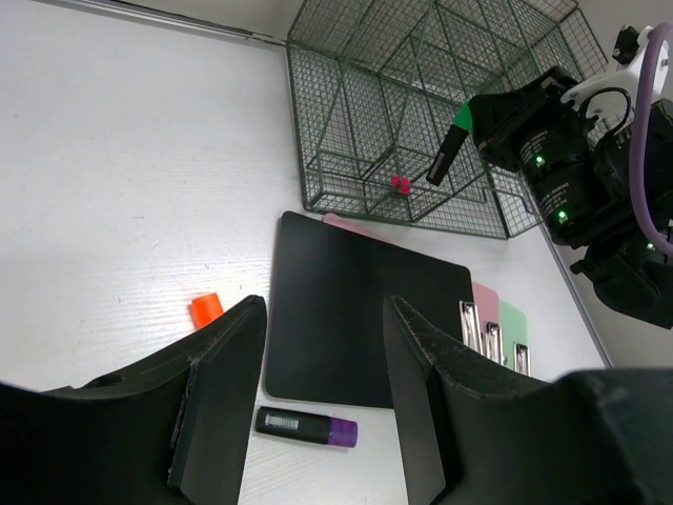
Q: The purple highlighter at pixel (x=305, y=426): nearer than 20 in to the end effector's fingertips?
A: yes
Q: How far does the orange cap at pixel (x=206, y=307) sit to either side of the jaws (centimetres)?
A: left: 12 cm
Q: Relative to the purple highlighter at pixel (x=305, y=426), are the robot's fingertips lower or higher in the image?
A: higher
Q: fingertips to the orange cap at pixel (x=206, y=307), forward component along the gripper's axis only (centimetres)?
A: about 13 cm
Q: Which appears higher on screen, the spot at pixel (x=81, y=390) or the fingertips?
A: the fingertips
